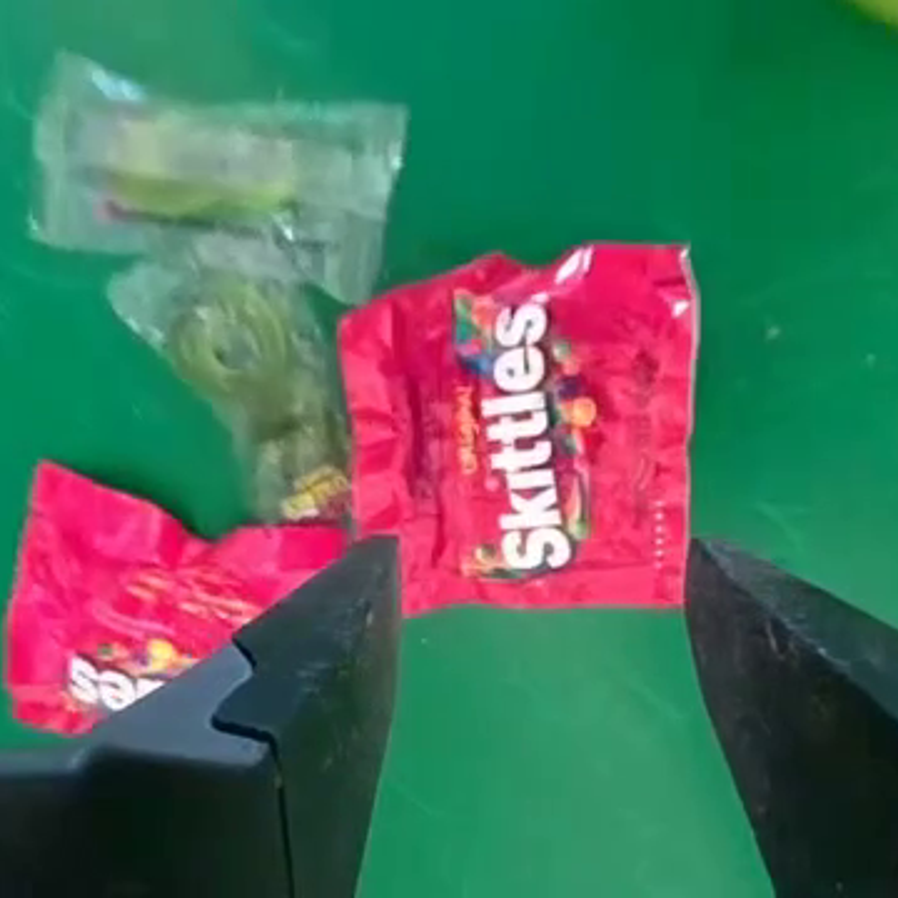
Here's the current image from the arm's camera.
The physical width of the red pack @ <517, 365> comes out to 71 mm.
The depth of the red pack @ <517, 365> is 169 mm.
